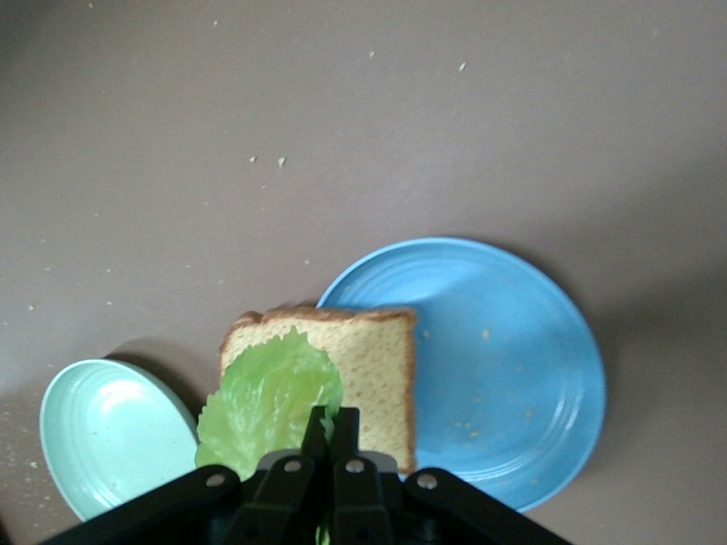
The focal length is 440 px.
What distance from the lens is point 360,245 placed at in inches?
12.56

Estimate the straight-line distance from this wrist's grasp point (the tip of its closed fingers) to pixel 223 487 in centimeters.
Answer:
6.2

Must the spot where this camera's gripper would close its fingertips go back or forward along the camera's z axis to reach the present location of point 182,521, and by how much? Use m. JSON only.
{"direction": "back", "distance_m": 0.067}

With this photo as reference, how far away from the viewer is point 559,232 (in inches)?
10.79

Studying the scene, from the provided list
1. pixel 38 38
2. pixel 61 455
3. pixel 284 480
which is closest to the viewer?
pixel 284 480

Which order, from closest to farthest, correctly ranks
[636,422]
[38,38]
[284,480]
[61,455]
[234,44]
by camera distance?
[284,480], [636,422], [234,44], [38,38], [61,455]

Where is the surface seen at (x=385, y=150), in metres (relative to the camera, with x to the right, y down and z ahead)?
(0.013, -0.085, 0.302)

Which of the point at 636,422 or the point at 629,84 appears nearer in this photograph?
the point at 629,84

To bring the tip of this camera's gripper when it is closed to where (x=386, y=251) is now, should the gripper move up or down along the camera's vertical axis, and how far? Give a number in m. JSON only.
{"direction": "up", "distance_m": 0.074}

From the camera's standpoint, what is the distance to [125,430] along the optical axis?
1.396 feet

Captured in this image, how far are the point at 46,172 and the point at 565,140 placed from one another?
0.449 metres

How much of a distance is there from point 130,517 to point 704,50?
323 millimetres

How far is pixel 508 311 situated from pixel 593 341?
52mm

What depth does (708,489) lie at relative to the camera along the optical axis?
27.1 cm

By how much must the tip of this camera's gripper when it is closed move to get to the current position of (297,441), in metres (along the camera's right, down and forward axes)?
(-0.013, -0.003, -0.015)

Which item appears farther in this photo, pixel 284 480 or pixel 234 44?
pixel 234 44

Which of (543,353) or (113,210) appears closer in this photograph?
(543,353)

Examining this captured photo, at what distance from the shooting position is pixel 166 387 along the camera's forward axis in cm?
38.7

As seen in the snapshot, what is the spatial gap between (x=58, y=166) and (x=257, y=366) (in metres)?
0.369

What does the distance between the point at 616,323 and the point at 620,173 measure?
92 millimetres

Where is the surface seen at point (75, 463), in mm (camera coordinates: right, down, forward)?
(-301, 196, 450)

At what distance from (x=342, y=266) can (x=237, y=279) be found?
95mm

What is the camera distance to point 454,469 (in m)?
0.315

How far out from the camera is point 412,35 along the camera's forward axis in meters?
0.283

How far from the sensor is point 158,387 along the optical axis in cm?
37.7

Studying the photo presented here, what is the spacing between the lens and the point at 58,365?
454mm

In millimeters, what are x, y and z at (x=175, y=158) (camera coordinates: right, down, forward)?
(-157, -96, 361)
